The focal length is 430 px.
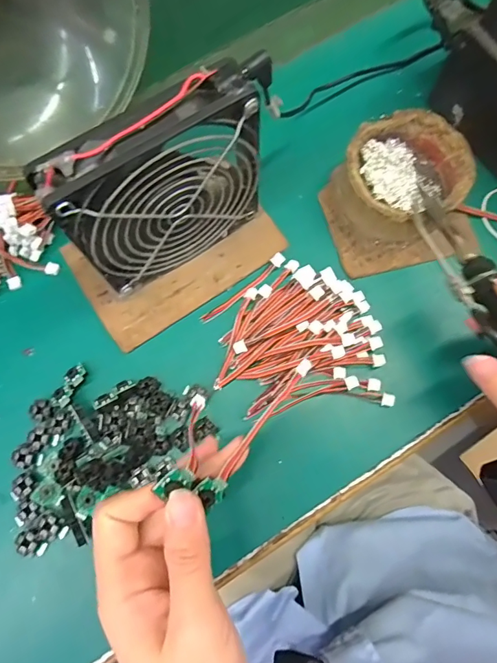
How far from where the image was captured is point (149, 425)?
0.282 m

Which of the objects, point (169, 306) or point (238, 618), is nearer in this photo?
point (169, 306)

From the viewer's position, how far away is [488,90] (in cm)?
29.6

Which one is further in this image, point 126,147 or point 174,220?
point 174,220

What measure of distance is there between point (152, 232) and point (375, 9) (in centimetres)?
30.7

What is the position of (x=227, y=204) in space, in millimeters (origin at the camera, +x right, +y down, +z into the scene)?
(-14, -83, 278)

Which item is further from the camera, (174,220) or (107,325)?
(107,325)

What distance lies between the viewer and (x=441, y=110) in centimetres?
33.8

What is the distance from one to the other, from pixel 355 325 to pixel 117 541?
0.198 m

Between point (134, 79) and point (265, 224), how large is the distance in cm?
14.7

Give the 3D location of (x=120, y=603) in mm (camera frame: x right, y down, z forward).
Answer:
(-53, 113, 176)

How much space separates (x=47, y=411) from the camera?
28.5 centimetres

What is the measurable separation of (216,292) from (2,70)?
0.714 ft

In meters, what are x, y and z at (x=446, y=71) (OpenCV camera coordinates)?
(0.147, -0.194, 0.317)

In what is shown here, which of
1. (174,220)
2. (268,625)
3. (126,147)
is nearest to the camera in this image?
(126,147)

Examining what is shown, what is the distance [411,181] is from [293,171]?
9.1cm

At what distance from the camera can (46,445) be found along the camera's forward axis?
28.0 centimetres

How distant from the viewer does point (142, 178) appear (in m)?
0.219

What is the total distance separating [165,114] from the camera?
206 millimetres

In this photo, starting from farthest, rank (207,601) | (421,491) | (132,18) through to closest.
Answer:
(421,491) > (132,18) > (207,601)

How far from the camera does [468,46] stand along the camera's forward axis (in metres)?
0.291

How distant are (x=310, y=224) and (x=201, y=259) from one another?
0.087 meters

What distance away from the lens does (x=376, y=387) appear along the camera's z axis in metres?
0.289
